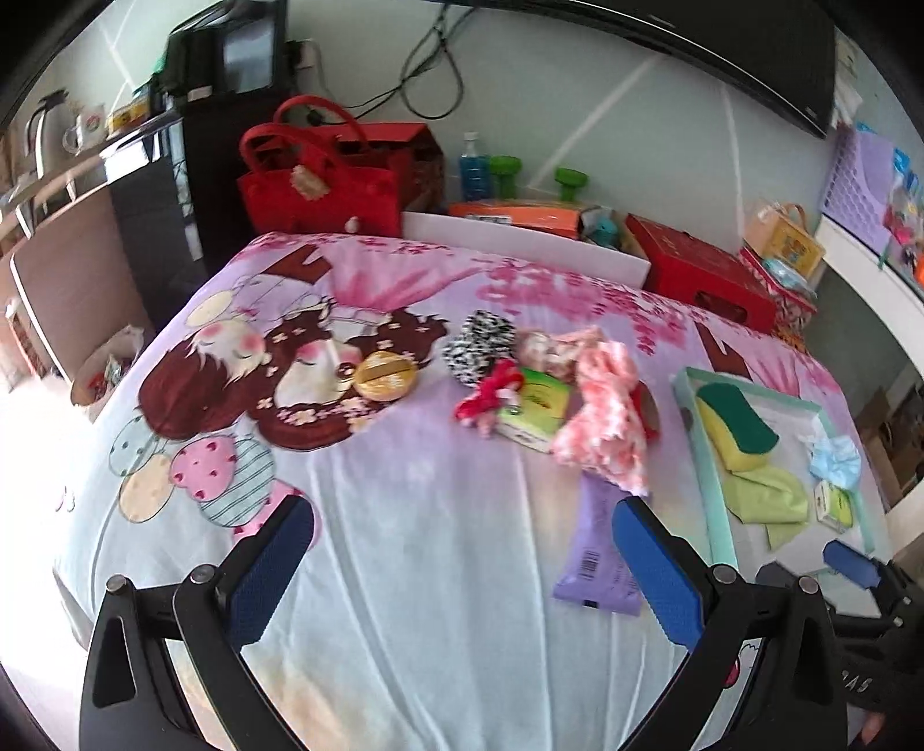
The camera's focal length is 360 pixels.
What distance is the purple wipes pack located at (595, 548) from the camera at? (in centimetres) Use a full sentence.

The distance from the camera to the purple wipes pack located at (595, 548) is 19.7 cm.

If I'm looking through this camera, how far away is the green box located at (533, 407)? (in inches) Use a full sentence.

Along the camera's viewing axis, the green box located at (533, 407) is 10.5 in out.

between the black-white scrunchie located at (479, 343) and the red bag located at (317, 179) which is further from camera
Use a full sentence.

In this photo, of the black-white scrunchie located at (479, 343) and the red bag located at (317, 179), the more distant one is the red bag.

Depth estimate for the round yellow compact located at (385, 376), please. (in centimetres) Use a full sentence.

From the lens, the round yellow compact located at (385, 376) is about 28.2 cm away.

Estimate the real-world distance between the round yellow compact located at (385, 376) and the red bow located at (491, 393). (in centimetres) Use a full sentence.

The vector from the round yellow compact located at (385, 376) to the red bow located at (491, 393) has a length of 8.8 cm.

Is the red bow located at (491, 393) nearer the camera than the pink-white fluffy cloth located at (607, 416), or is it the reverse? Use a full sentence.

Weighing the red bow located at (491, 393) against the pink-white fluffy cloth located at (607, 416) for camera distance, the nearer is the pink-white fluffy cloth.

